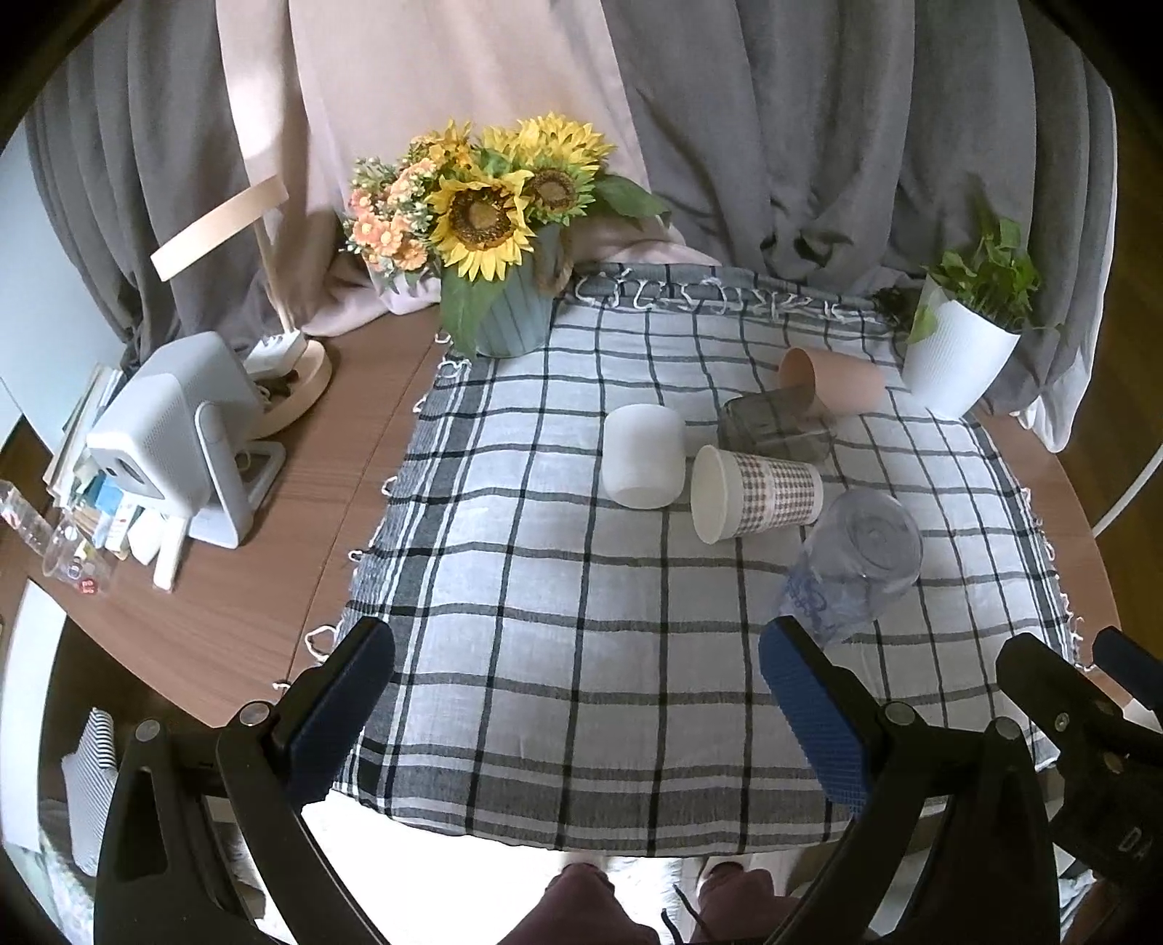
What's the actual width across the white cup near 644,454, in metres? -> Around 0.063 metres.
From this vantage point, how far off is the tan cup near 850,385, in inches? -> Around 14.7 inches.
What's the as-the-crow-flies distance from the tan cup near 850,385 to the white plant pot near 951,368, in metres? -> Around 0.165 metres.
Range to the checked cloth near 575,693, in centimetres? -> Around 27.7 centimetres.
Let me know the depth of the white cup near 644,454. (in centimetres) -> Around 32.3 centimetres.
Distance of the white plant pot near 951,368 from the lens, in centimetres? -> Around 36.4 centimetres.
